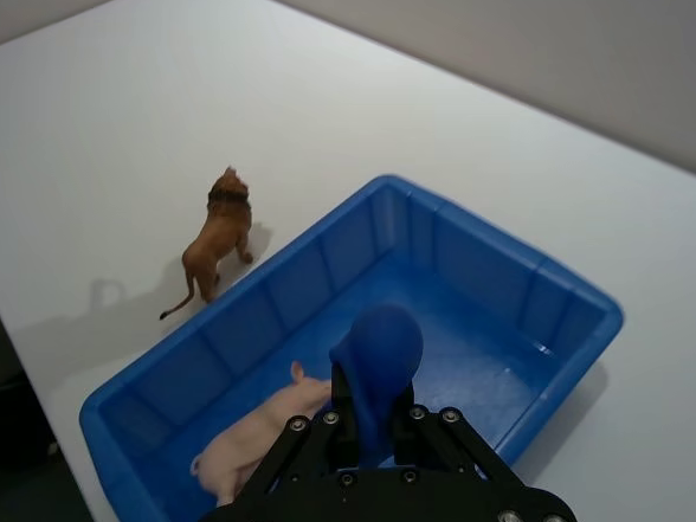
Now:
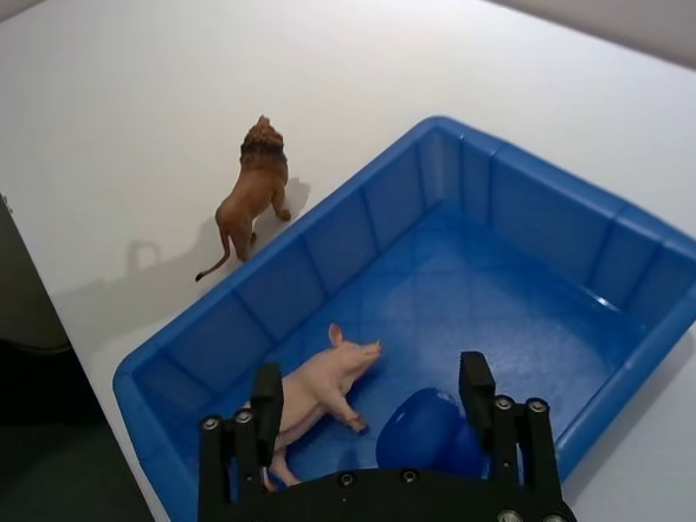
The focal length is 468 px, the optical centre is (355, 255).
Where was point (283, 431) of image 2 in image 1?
[246, 466]
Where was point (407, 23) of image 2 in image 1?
[365, 84]
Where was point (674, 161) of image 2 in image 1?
[592, 218]
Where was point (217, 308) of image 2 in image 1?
[183, 345]
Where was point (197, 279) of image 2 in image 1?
[161, 318]
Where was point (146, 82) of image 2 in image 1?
[115, 125]
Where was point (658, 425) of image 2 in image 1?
[576, 450]
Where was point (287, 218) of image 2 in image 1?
[249, 260]
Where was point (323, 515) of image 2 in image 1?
on the gripper
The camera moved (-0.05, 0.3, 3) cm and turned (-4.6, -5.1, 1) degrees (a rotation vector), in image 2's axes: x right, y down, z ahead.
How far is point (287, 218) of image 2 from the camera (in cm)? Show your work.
In image 1: (249, 260)
Lens distortion: small
Corrected for the turn = (249, 260) rotated by (4.6, 5.1, -1) degrees = (292, 224)
Parallax in y = 224 - 218 = 6 px, too small to triangulate
Depth ~ 36.9 cm
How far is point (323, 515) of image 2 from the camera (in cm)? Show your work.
In image 1: it moves with the camera, so can't triangulate
Depth ~ 10.3 cm
